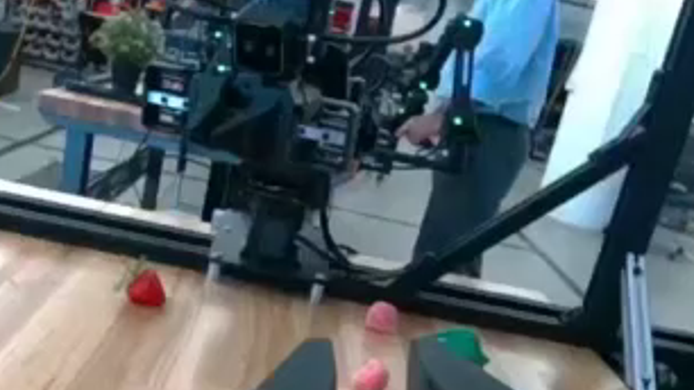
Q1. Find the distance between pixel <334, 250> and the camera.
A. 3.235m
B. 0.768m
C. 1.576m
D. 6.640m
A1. B

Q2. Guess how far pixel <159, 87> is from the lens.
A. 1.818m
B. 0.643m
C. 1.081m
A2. B

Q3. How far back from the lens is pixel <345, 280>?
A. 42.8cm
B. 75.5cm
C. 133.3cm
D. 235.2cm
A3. B

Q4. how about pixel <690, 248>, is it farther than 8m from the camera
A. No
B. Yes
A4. A

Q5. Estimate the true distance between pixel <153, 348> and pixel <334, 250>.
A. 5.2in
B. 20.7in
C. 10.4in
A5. C

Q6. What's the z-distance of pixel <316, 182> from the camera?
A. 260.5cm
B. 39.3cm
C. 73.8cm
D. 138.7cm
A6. C

